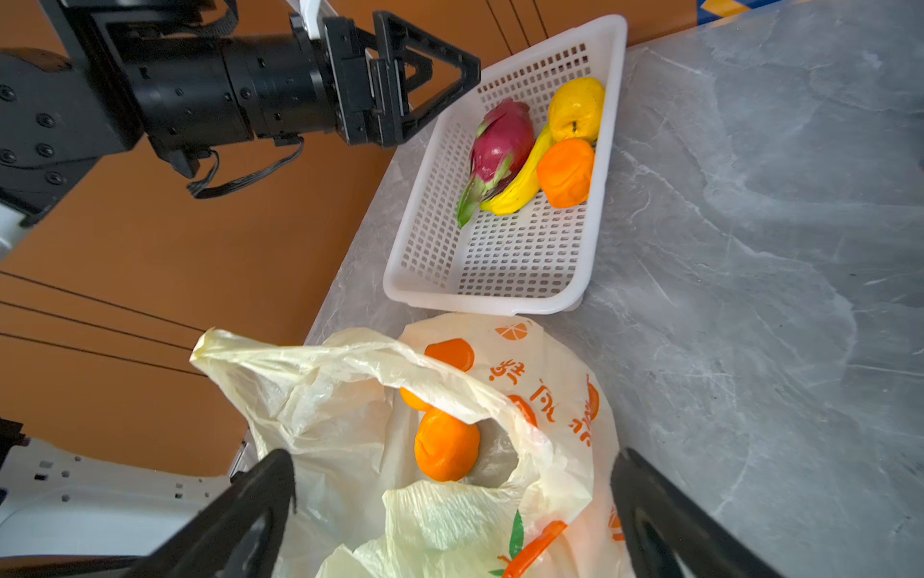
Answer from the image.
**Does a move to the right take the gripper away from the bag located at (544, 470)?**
No.

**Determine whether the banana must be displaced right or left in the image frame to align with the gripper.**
left

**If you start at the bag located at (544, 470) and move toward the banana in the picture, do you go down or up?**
up

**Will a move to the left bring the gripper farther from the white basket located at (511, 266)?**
Yes.

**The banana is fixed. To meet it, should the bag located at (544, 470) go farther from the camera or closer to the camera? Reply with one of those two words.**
farther

